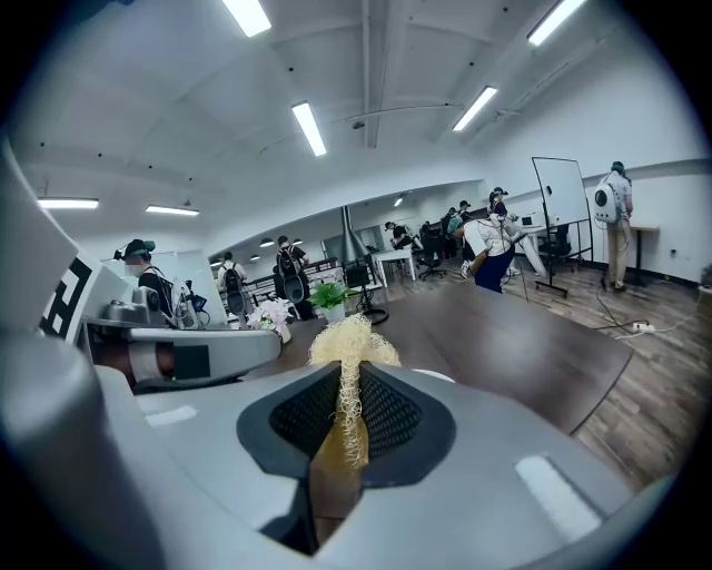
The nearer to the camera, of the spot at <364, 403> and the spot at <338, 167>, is the spot at <364, 403>.
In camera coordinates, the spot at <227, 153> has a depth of 2.25 m.
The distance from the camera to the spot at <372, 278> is 4.20 m.
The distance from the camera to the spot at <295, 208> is 3.55 m.
